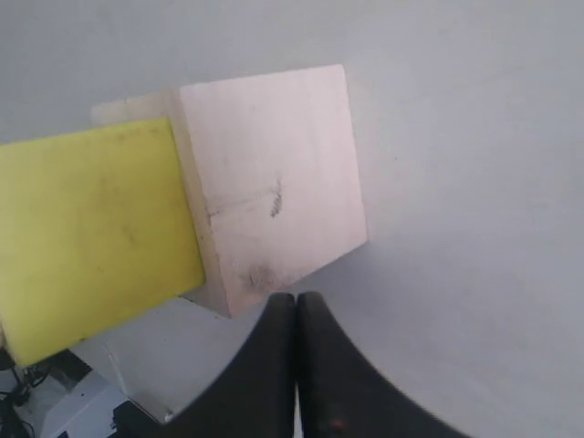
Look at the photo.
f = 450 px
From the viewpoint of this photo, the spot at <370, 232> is 8.0 inches away.
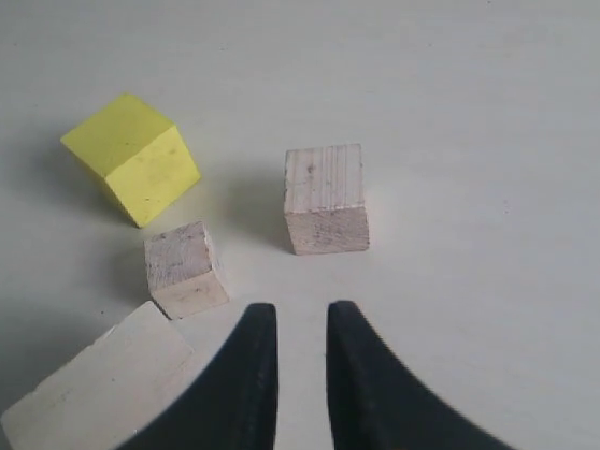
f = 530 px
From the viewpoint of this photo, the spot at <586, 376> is 11.2 inches away.
